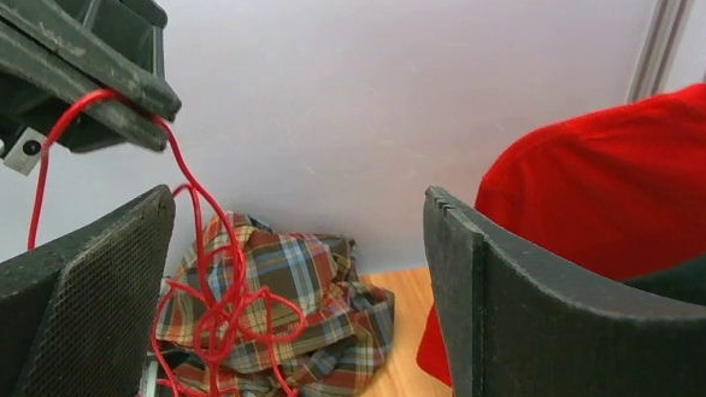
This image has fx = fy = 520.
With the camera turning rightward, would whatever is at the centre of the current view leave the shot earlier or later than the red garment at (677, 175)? earlier
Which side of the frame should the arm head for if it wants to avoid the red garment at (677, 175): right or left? left
